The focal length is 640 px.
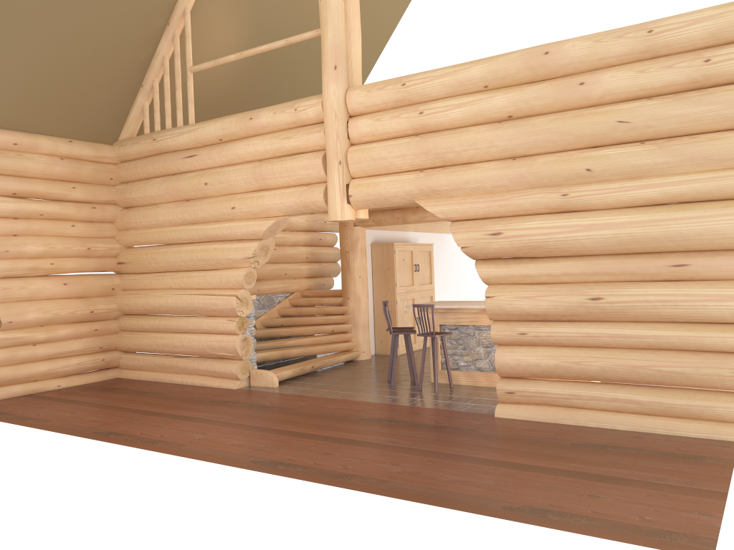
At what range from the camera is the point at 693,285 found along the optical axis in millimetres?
6733

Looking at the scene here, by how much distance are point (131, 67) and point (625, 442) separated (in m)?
9.90

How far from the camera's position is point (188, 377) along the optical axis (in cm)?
1099

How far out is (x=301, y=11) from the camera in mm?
13133

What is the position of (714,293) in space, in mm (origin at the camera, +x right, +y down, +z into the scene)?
(3593, 189, 6576)

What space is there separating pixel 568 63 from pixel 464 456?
462 centimetres

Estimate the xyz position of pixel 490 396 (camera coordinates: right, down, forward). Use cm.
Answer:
(176, 173, 906)

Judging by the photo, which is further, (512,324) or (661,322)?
(512,324)

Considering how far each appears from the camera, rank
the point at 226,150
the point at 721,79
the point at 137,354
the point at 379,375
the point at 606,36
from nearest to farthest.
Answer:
1. the point at 721,79
2. the point at 606,36
3. the point at 226,150
4. the point at 379,375
5. the point at 137,354

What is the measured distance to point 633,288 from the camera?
703 centimetres

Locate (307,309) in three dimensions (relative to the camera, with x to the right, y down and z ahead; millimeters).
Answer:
(-1235, 703, 13118)

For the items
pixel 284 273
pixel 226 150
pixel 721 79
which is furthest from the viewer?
pixel 284 273

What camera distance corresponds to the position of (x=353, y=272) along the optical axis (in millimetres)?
13075

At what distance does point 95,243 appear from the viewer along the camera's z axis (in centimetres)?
1163

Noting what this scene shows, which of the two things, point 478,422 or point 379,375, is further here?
point 379,375

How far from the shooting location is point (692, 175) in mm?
6717

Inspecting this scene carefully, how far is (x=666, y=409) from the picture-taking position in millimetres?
6859

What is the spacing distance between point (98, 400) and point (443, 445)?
5.87m

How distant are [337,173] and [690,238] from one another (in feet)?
15.2

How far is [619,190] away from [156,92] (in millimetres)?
8359

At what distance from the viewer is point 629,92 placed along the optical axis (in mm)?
7071

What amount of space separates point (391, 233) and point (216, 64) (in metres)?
5.61

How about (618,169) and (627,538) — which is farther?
(618,169)
